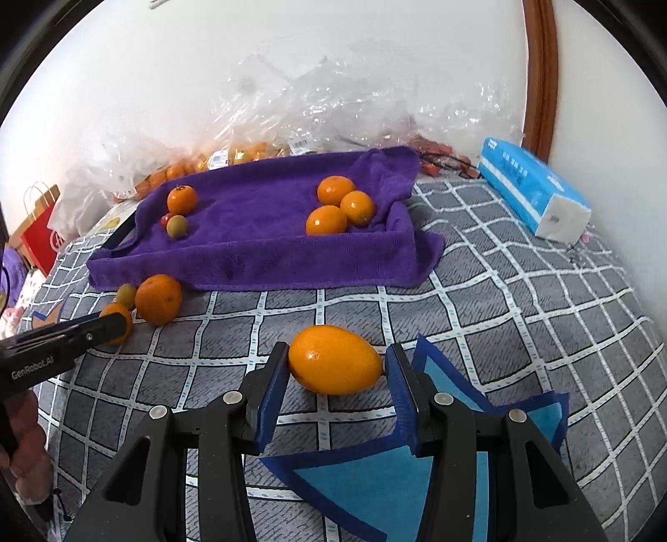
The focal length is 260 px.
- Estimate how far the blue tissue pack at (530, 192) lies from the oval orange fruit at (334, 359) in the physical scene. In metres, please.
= 0.257
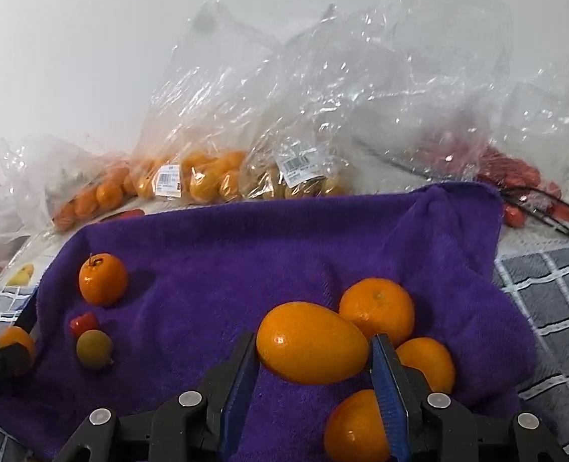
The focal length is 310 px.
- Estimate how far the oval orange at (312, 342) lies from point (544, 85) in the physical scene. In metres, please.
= 0.401
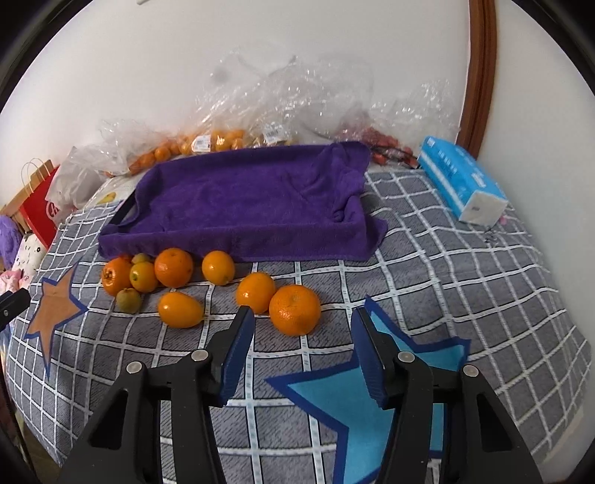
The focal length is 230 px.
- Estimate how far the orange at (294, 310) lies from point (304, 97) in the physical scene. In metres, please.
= 0.356
